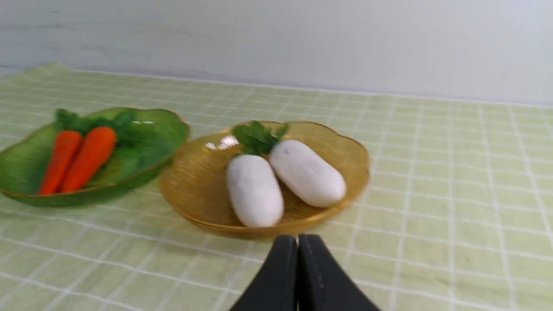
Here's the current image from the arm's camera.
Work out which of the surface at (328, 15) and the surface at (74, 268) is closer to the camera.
the surface at (74, 268)

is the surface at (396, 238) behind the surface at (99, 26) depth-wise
nope

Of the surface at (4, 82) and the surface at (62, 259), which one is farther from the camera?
the surface at (4, 82)

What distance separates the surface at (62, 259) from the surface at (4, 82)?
788 millimeters

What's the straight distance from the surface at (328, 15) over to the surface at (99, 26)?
555 millimeters

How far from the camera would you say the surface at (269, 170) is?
453 millimeters

